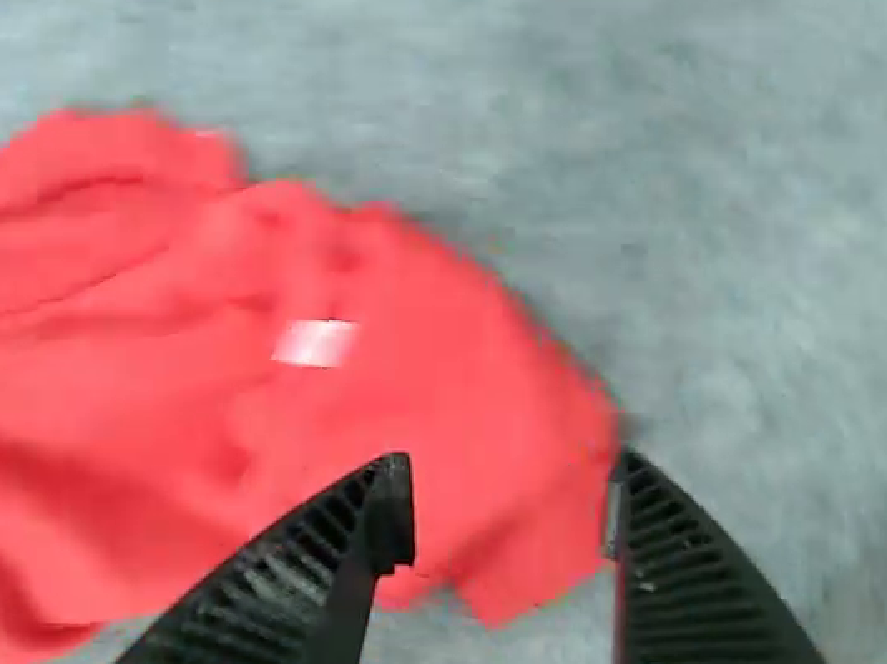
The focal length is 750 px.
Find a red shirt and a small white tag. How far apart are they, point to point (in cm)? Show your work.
Red shirt: pixel (228, 395), depth ≈ 26.3 cm
Small white tag: pixel (316, 344), depth ≈ 26.4 cm
Difference across the image ≈ 3.5 cm
Depth difference = 26.4 - 26.3 = 0.1 cm
Distance = sqrt(difference across the image^2 + depth difference^2) = sqrt(3.5^2 + 0.1^2) = 3.5 cm
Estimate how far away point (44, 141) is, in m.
0.250
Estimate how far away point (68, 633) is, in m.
0.264
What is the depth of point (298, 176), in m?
0.260
